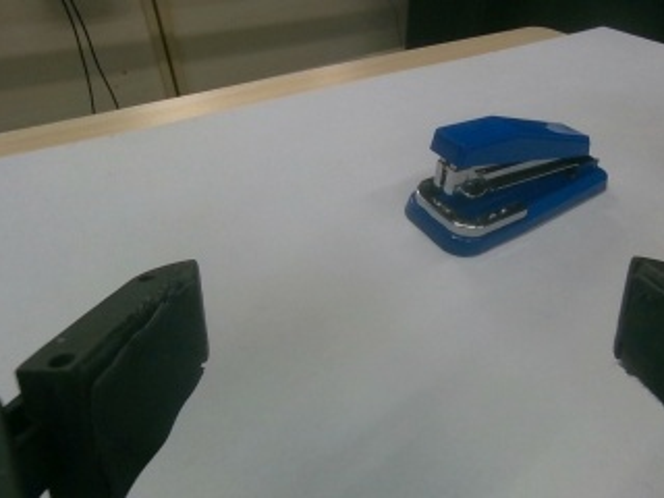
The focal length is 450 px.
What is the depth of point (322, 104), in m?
0.383
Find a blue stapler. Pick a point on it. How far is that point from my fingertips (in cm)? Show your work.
Where the fingertips would meet: at (406, 274), depth ≈ 11.2 cm
Blue stapler: at (519, 171), depth ≈ 26.0 cm
Ahead = object depth − fingertip depth = 26.0 − 11.2 = 14.8 cm
Right of the fingertips ≈ 8.0 cm
Down from the fingertips ≈ -5.1 cm
Straight-line distance = √(ahead² + right² + down²) = √(14.8² + 8.0² + (-5.1)²) = 17.6 cm
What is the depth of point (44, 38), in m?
1.099
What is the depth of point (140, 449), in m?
0.069
